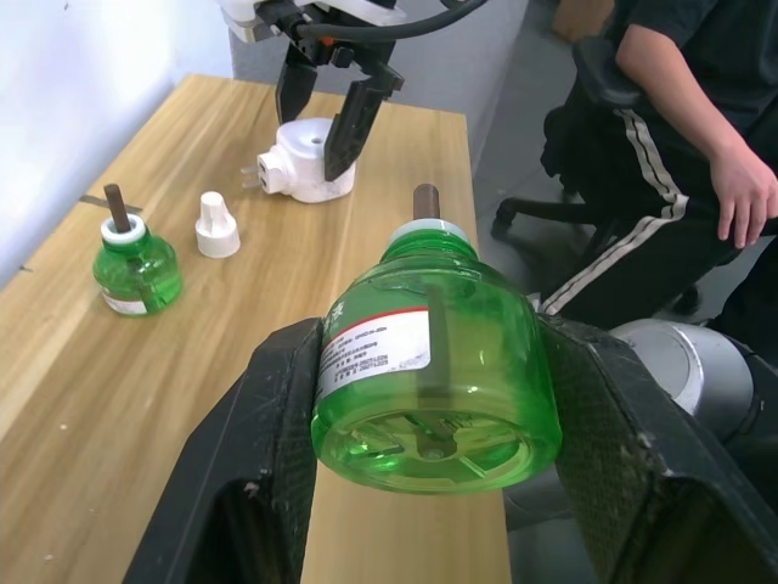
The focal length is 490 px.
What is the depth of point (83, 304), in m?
0.281
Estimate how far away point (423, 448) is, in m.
0.079
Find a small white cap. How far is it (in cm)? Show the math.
Location: (216, 228)
Edges: (210, 191), (221, 257)
Size in the image = √((221 - 210)² + (257 - 191)²) = 67 px
Physical size ≈ 4.3 cm
Distance from the camera = focal length × physical size / size in the image = 490 × 4.3 / 67 = 31.4 cm
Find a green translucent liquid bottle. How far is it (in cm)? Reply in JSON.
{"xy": [435, 396], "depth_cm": 6.7}
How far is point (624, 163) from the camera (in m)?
0.861
